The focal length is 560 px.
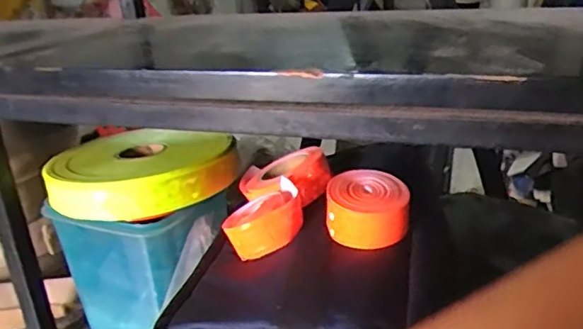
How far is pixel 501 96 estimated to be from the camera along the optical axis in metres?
0.30

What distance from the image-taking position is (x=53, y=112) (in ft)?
1.26

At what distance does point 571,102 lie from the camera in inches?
11.23

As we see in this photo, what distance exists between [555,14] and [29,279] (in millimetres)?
533

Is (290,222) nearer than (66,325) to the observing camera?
Yes

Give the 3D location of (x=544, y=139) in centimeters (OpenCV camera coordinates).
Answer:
(13.1, -1.3, 29.1)

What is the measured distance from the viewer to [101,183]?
0.40 m

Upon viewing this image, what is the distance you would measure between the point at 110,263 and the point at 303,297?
19.4cm

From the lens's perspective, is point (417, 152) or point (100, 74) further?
point (417, 152)

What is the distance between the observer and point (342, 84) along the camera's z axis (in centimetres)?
32.2

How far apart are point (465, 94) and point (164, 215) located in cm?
22.9

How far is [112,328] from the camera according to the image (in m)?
0.49

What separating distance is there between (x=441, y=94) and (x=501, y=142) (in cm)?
4.1

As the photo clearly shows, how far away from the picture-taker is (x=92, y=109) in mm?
382

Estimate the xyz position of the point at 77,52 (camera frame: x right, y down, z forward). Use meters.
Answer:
(-0.186, -0.097, 0.487)

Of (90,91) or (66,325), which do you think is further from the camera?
(66,325)

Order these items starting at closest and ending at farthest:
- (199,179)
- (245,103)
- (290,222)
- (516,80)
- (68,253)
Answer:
1. (516,80)
2. (245,103)
3. (290,222)
4. (199,179)
5. (68,253)

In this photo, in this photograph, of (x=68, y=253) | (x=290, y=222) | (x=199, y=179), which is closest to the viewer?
(x=290, y=222)

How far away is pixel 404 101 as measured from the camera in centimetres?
31.3

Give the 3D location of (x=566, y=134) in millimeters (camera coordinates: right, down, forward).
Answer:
(141, -15, 288)

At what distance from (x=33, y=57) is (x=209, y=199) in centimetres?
17.4

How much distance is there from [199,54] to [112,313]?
0.24 metres

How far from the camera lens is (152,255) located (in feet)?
1.39
